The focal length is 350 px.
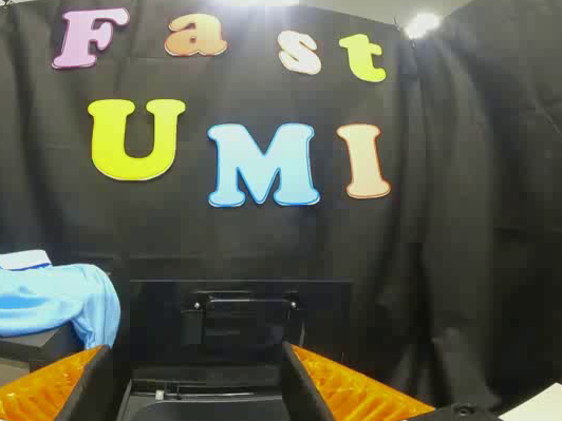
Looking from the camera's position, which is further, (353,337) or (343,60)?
(343,60)

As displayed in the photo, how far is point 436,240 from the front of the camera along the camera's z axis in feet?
3.45

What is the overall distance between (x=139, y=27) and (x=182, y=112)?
461 millimetres

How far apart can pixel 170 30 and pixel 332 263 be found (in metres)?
1.11

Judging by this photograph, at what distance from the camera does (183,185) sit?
101.3cm

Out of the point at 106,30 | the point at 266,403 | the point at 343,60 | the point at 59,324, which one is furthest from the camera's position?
the point at 343,60

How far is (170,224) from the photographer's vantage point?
991 millimetres

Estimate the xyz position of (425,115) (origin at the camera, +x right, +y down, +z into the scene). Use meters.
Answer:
(0.579, -0.414, 1.227)

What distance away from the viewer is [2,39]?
0.81 metres

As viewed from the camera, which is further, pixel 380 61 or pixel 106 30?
pixel 380 61

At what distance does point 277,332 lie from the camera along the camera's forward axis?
48.9 cm

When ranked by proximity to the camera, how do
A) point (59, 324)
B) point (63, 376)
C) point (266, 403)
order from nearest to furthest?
1. point (63, 376)
2. point (59, 324)
3. point (266, 403)

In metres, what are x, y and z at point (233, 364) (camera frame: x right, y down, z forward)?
(-0.062, 0.271, 0.480)

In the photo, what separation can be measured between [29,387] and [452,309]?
110.9cm

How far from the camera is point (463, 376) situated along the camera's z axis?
83.8cm

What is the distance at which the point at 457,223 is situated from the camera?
1014 mm

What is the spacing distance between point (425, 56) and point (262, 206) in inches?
40.75

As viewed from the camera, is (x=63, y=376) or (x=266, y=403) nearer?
(x=63, y=376)

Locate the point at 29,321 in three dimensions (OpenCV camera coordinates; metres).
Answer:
(-0.213, 0.113, 0.227)

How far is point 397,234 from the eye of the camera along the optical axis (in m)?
1.16

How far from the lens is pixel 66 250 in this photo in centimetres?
88.8

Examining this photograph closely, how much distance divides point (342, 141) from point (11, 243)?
3.748 ft

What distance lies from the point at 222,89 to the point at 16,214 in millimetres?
816
